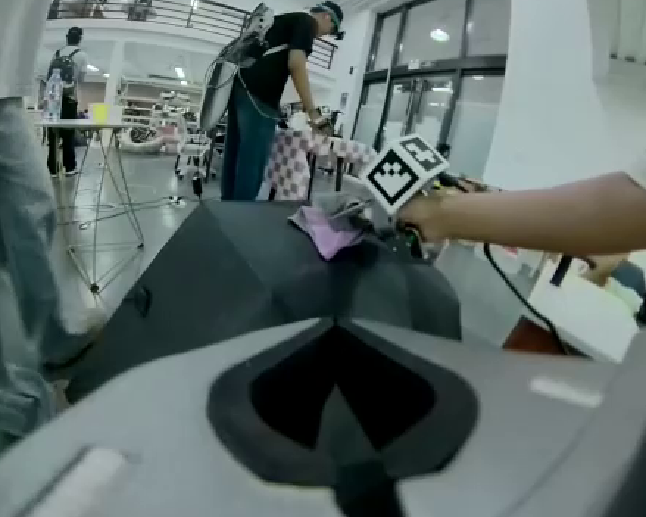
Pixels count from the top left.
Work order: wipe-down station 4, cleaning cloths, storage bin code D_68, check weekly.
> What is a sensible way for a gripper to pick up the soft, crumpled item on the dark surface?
Pinch a raised fold gently
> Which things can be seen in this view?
There is a pinkish-purple cloth, a cube with black-and-white markers, an outstretched arm, a round table with a bottle and a yellow cup, a checkered tablecloth, and people in the background.
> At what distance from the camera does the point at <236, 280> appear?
Roughly 0.29 meters.
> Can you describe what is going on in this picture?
In a bright indoor space, a hand holds a device with a marker cube beside a pinkish cloth on a dark surface, while a person wearing a backpack leans over a table with a checkered cloth behind.
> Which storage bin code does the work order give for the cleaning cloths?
D_68
